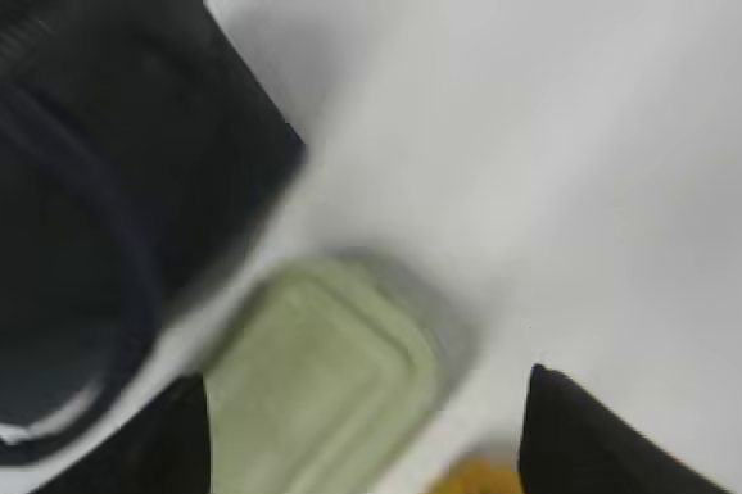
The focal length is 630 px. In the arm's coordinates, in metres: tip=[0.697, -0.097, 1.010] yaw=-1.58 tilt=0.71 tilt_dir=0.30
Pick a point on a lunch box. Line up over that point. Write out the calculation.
Lunch box: at (322, 398)
Spot straight below the gripper: (466, 428)
Error right in the image ≈ -0.063 m
Error up in the image ≈ 0.015 m
Image right, in the arm's axes = (cos(yaw), sin(yaw)) = (cos(-1.58), sin(-1.58)) = (-0.009, -1.000)
Image up, in the arm's axes = (-sin(yaw), cos(yaw)) = (1.000, -0.009)
Move = error right × image right + error up × image up = -0.063 × (-0.009, -1.000) + 0.015 × (1.000, -0.009) = (0.016, 0.063) m
Target = tip + move = (0.697, -0.097) + (0.016, 0.063) = (0.713, -0.034) m
Distance to move = √(0.016² + 0.063²) = 0.065 m
Lined up before moving (within 0.02 m)? 0.065 ≥ 0.02, so no
